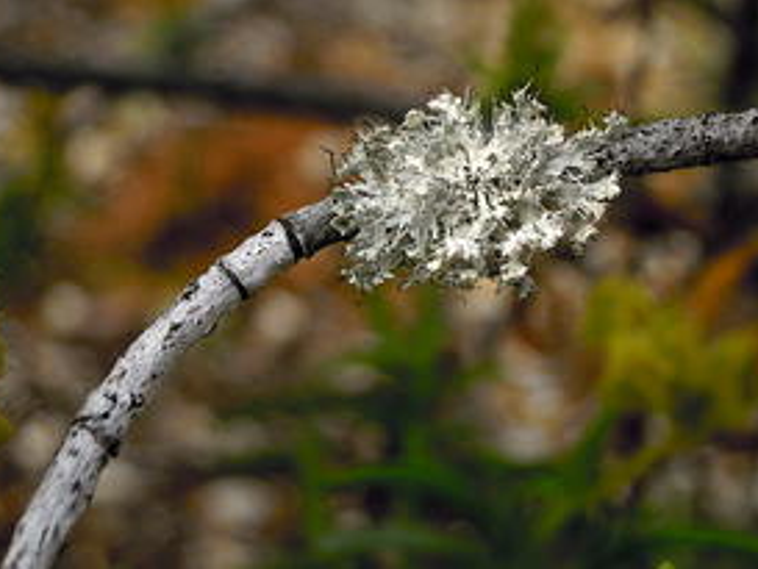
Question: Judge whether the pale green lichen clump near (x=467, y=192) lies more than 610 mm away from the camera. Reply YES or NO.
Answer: NO.

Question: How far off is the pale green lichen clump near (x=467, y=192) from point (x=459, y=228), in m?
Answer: 0.006

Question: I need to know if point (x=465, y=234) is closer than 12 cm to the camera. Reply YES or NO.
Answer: NO.

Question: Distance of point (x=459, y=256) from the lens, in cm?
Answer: 27.0

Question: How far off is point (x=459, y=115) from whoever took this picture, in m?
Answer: 0.279

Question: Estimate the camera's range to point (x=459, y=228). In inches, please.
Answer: 10.8

